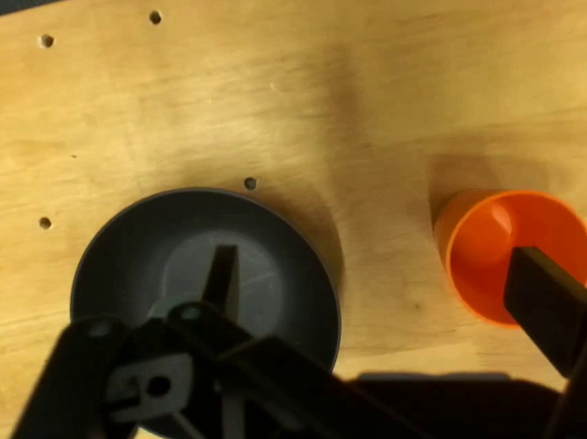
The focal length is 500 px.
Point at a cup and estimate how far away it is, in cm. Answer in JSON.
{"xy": [553, 230], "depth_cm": 30.4}
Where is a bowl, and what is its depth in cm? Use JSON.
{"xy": [294, 269], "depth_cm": 35.4}
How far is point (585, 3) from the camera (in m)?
0.327
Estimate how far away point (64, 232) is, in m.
0.385
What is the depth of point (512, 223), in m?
0.349
